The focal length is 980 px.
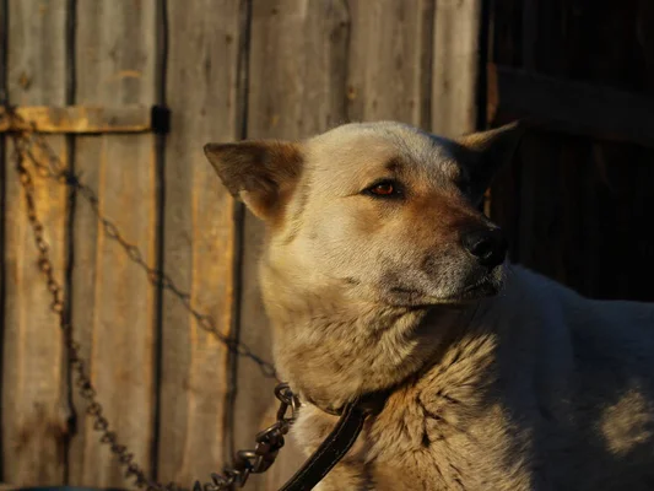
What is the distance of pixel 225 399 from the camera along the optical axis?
4.79 m

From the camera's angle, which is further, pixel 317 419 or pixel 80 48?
pixel 80 48

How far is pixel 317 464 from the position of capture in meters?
2.83

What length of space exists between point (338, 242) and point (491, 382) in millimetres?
631

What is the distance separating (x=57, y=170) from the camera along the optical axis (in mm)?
5206

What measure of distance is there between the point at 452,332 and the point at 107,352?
2.63m

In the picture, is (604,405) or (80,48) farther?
(80,48)

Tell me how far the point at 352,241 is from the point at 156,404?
2.33 meters

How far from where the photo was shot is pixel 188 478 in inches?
193

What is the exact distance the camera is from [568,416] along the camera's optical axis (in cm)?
287

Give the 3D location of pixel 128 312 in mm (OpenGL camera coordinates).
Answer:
(-1020, -343, -5033)

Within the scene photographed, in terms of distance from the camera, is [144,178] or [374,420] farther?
[144,178]

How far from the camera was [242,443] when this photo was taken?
188 inches

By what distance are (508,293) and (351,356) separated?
0.53 m

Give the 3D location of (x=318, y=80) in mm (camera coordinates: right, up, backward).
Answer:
(-41, 780, -4633)

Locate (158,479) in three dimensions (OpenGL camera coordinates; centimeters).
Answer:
(-85, -119, -497)

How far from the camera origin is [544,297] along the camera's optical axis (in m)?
3.18

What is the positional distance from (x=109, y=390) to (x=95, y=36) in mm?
1865

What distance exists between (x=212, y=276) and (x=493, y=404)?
2.29 meters

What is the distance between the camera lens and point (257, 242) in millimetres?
4723

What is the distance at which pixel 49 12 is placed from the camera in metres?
5.29
